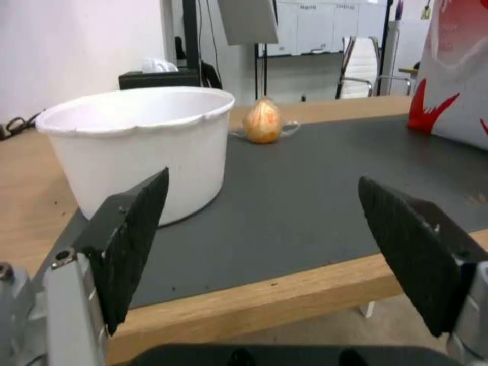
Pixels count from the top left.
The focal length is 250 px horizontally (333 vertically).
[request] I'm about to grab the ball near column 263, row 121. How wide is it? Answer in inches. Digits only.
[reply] 2.9
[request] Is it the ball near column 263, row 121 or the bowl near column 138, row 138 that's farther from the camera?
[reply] ball
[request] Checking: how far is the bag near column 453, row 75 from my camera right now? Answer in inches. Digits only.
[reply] 17.1
